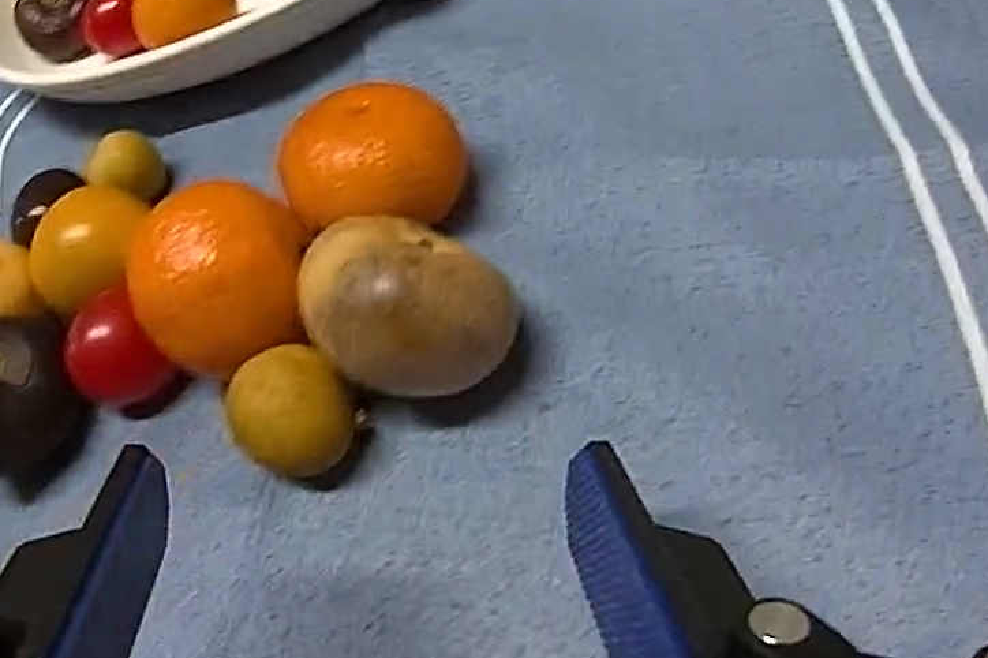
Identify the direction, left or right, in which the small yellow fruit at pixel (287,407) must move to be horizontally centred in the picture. Right
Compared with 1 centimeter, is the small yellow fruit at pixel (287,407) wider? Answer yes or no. Yes
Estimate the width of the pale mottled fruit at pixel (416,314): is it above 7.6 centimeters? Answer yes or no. No
